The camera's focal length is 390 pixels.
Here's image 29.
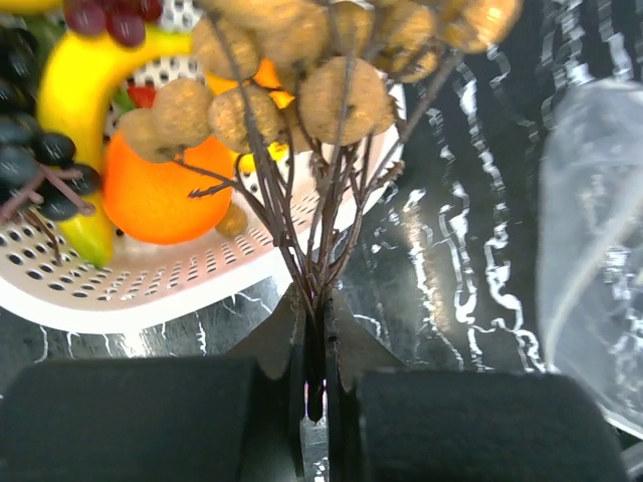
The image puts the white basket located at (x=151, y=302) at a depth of 8 inches.
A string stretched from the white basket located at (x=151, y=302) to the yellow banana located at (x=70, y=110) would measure 5 inches.
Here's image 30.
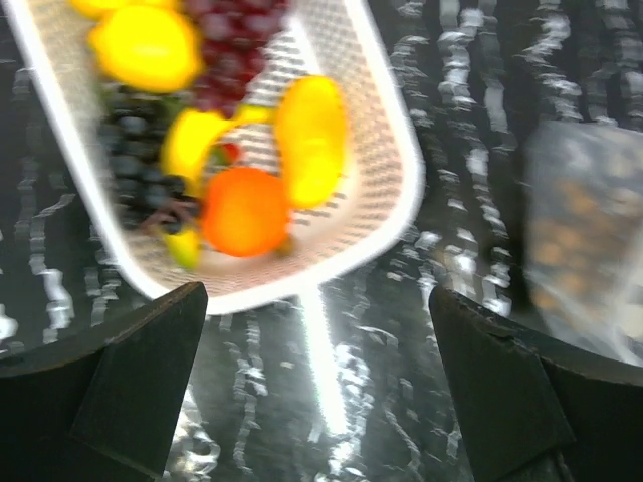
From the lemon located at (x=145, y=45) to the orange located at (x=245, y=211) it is 6 inches.
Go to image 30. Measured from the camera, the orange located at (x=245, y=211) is 12 inches away.
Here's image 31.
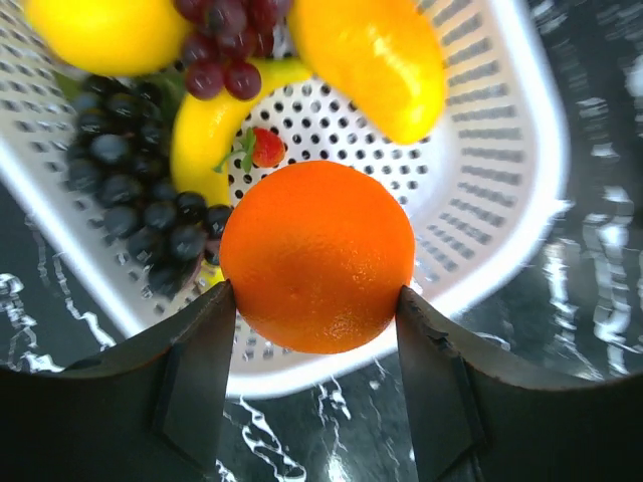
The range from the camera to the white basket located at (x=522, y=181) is 8 inches.
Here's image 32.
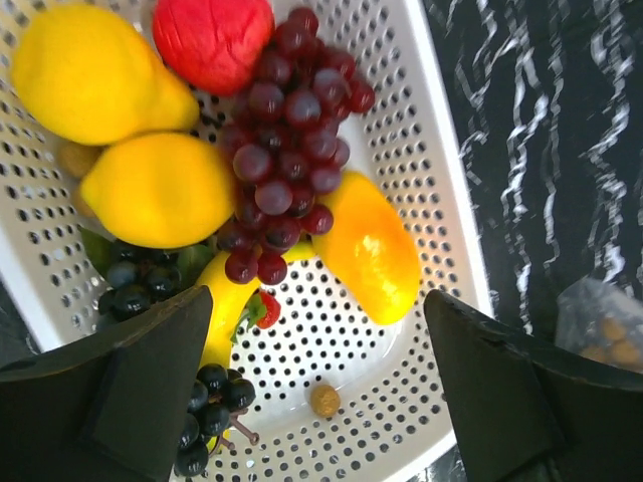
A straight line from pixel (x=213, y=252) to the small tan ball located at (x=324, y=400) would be 6 inches long.
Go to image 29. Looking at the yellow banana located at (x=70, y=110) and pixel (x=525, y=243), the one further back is pixel (x=525, y=243).
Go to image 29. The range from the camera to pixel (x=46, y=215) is 8 inches.
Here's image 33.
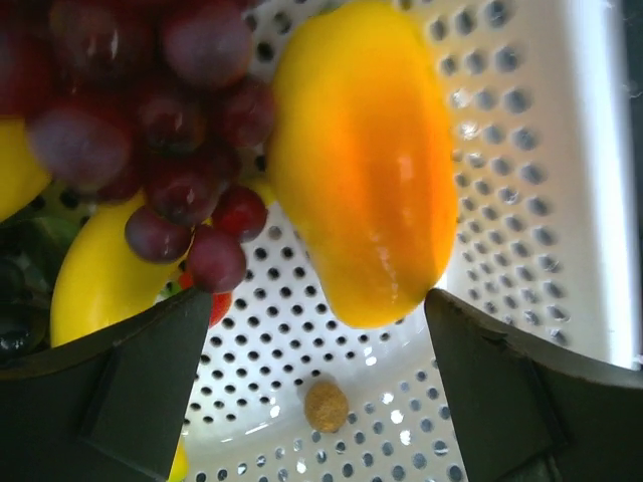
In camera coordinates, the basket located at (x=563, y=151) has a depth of 4 inches.
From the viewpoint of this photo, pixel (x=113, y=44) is 3 inches away.
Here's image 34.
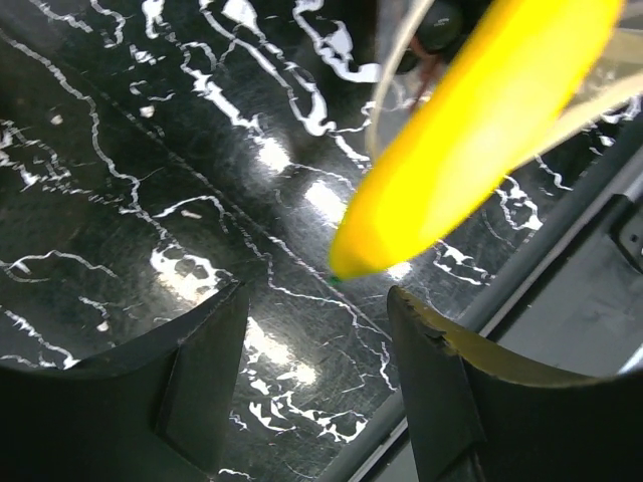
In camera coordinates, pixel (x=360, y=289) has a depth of 11 inches.
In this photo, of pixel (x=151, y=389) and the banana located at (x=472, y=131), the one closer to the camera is pixel (x=151, y=389).
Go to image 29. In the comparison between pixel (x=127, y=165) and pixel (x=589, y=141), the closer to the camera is pixel (x=127, y=165).
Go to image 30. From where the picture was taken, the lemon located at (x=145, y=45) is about 12 inches away.
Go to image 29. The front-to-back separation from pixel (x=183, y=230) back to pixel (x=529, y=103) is 5 inches.
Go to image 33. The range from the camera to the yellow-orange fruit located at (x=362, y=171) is 5 inches.
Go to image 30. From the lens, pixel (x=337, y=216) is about 15 inches away.
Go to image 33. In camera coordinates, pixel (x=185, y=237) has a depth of 5 inches.
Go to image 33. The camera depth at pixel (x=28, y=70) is 3 inches.
